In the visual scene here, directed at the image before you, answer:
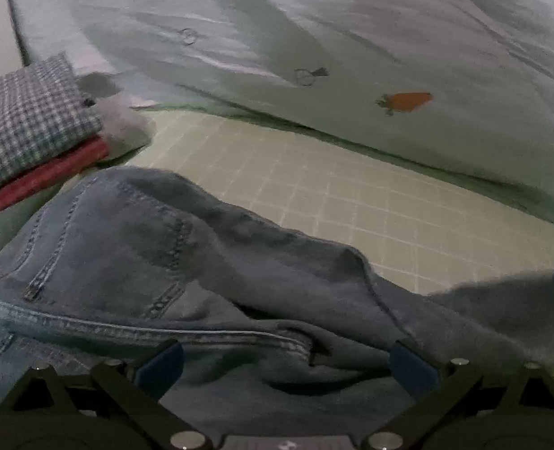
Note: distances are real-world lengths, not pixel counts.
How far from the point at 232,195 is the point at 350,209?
0.138 m

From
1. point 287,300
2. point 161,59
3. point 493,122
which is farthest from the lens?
point 161,59

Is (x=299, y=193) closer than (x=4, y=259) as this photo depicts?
No

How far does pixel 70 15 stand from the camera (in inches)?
16.67

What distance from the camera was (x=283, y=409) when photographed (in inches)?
7.72

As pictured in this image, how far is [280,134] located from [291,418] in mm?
397

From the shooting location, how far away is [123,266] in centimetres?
24.6

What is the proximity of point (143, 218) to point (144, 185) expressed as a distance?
38mm

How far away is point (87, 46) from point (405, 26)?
1.706 ft

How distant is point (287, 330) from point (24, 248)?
0.824 feet

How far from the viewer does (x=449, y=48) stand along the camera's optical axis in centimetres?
31.5

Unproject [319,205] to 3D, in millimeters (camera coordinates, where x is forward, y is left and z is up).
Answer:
(383, -49, 23)

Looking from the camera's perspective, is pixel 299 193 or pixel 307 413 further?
pixel 299 193

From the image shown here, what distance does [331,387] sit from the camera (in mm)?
206

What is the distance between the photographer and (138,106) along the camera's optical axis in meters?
0.524

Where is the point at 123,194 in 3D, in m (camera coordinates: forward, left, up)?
(0.282, 0.140, 0.030)

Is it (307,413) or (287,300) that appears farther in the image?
(287,300)

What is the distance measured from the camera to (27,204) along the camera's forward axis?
0.283m

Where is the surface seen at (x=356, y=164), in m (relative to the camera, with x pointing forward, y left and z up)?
(0.454, -0.110, 0.086)

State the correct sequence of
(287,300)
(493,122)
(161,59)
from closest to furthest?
1. (287,300)
2. (493,122)
3. (161,59)

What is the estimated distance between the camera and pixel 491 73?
0.312 m

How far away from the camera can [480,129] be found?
1.232 feet

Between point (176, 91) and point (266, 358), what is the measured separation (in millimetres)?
461
